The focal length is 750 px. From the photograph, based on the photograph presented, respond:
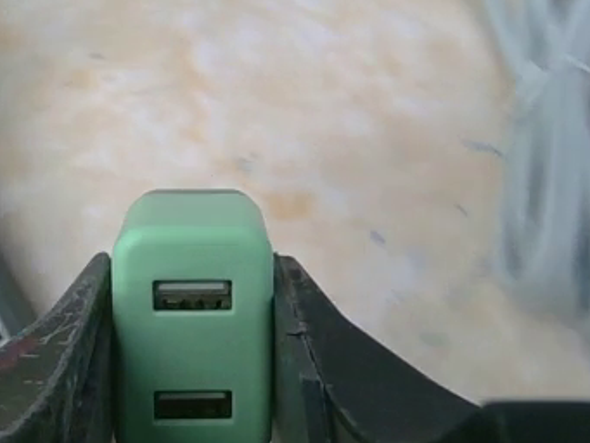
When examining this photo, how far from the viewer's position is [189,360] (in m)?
0.118

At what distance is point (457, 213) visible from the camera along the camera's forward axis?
30.6 cm

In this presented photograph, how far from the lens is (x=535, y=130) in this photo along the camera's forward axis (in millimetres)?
269

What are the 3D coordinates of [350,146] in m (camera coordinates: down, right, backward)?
(-0.032, 0.022, -0.315)

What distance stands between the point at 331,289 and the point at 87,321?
20.1cm

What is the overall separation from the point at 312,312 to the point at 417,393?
1.19 inches

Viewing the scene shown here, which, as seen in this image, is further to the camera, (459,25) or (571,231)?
(459,25)

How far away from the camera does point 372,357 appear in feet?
0.312

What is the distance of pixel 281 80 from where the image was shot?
0.324 meters

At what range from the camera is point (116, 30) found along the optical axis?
33.4 cm

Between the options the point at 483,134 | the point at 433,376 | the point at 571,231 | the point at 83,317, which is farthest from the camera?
the point at 483,134

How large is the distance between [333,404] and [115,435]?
5.2 cm

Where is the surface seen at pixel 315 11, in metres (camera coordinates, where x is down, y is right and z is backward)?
(-0.094, 0.009, -0.332)

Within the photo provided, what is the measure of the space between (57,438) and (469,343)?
236 mm

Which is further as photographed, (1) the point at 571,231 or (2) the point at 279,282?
(1) the point at 571,231

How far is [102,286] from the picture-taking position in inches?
4.73

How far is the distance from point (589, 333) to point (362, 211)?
0.306 ft

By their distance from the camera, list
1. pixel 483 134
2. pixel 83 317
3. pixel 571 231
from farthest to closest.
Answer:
pixel 483 134 > pixel 571 231 > pixel 83 317

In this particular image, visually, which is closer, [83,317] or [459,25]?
[83,317]

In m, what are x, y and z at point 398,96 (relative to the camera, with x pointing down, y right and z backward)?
(-0.053, 0.043, -0.320)

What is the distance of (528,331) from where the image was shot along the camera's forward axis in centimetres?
29.4

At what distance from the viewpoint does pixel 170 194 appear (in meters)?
0.136

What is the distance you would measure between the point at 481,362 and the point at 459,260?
0.128 feet
